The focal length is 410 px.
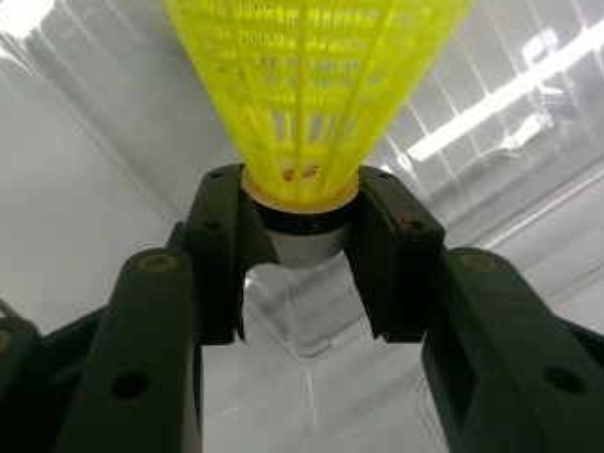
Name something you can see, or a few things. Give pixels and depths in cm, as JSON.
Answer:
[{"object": "yellow shuttlecock", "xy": [314, 85], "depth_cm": 7.2}]

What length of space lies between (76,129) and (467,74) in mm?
119

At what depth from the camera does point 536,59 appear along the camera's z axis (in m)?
0.128

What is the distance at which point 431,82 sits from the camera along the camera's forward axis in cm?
12.6

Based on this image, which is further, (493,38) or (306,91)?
(493,38)

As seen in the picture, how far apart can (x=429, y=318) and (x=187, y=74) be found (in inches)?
3.64

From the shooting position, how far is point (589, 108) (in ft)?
0.442

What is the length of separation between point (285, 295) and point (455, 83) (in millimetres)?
88

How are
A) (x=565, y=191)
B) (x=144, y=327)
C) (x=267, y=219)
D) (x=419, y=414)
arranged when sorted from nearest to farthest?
(x=144, y=327)
(x=267, y=219)
(x=565, y=191)
(x=419, y=414)

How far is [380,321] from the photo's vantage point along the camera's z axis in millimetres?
90

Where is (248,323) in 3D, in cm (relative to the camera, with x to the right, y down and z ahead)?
(-2.0, 3.6, 14.9)

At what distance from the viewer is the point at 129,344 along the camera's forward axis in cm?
5.5

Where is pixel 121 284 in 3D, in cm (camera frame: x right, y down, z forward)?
(-3.1, 1.0, 6.8)

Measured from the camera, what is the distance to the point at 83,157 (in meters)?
0.123

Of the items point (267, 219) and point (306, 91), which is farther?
point (267, 219)

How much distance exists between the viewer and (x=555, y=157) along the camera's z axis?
13.9 centimetres

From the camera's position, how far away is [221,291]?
80 mm

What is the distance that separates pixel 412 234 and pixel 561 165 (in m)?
0.090
